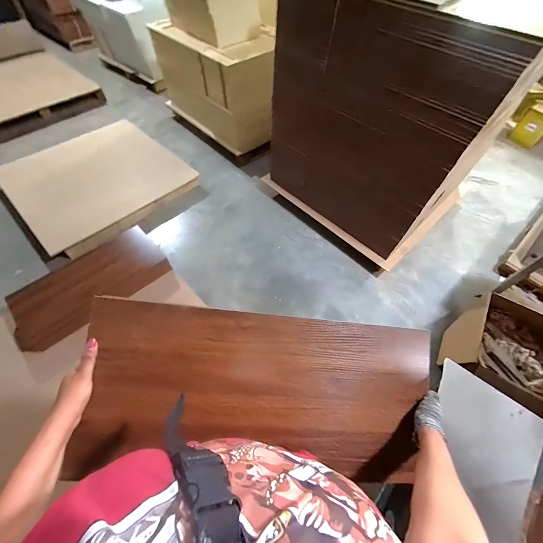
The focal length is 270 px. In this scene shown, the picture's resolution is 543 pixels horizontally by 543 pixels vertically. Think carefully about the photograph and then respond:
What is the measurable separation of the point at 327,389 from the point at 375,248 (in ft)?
4.552

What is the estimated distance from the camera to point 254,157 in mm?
2480

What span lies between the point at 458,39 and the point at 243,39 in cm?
175.6

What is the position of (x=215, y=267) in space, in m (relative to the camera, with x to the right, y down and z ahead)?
(-0.376, -0.026, 1.790)

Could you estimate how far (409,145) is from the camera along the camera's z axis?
1.324 meters

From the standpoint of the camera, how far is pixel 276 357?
0.552 m

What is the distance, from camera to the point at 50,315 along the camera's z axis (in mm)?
1351

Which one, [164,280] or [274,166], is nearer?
[164,280]

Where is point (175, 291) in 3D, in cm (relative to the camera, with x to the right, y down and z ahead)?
(-55.8, 11.7, 156.4)

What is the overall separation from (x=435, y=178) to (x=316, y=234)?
0.875m

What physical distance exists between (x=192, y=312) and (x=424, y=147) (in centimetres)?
132.5

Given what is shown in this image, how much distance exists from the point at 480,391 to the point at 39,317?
6.976ft

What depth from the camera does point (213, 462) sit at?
234 millimetres

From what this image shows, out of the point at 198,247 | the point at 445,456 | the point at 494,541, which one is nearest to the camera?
the point at 445,456

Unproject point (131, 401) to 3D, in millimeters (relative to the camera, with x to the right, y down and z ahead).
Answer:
(-264, 245, 508)

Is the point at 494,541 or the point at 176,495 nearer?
the point at 176,495

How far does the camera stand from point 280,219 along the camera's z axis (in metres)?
2.068

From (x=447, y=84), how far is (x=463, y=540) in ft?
4.541

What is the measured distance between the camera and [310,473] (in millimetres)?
248

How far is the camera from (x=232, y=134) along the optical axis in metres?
2.305

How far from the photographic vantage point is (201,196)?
2.259 m

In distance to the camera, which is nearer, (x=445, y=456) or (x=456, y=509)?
(x=456, y=509)

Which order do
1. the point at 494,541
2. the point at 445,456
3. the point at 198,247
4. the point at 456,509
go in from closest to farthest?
the point at 456,509
the point at 445,456
the point at 494,541
the point at 198,247
